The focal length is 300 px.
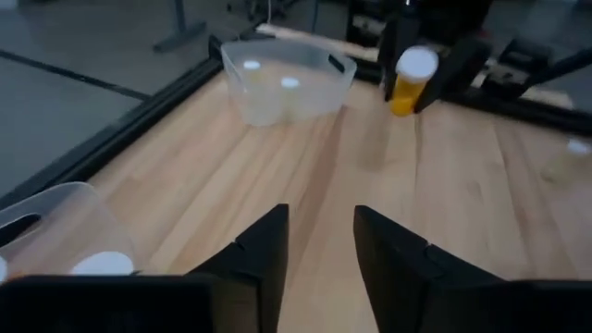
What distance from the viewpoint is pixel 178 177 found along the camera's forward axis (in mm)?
376

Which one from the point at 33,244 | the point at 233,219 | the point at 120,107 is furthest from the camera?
the point at 120,107

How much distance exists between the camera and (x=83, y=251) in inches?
11.40

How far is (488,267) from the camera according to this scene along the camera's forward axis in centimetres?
33.1

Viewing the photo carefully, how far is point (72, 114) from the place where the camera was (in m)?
1.757

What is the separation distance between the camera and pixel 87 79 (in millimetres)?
2041

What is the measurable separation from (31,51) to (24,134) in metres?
1.077

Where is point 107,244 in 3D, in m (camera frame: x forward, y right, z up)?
(0.300, -0.192, -0.076)

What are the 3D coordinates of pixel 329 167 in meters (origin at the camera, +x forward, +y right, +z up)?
(0.420, 0.044, 0.002)

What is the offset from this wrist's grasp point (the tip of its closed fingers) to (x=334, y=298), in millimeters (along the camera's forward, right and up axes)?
(177, 25, -105)

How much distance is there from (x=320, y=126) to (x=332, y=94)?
5.4cm

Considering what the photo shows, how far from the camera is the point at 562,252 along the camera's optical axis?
359 mm

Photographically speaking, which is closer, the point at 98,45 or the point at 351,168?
the point at 351,168

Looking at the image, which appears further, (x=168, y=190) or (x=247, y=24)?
(x=247, y=24)

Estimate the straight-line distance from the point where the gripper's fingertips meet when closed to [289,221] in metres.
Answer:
0.241

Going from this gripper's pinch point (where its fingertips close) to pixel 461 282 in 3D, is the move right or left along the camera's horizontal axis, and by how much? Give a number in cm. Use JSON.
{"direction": "right", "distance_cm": 2.1}

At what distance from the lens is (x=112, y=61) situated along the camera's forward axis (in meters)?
2.254

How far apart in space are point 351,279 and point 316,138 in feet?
0.752

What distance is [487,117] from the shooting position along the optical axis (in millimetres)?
576

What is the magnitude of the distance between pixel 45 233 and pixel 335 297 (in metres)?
0.266

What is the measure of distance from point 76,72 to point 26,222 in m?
2.399

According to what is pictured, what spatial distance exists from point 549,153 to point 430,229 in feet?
1.072

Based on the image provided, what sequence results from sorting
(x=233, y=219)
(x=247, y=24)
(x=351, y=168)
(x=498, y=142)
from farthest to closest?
(x=247, y=24) > (x=498, y=142) > (x=351, y=168) > (x=233, y=219)

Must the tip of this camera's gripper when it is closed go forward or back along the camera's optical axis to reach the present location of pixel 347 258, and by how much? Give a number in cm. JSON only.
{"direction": "forward", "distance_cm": 21.0}

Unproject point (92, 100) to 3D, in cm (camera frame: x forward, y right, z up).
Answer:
(187.8, -130.5, 43.7)

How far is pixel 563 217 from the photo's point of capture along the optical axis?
0.400 metres

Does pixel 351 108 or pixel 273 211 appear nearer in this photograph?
pixel 273 211
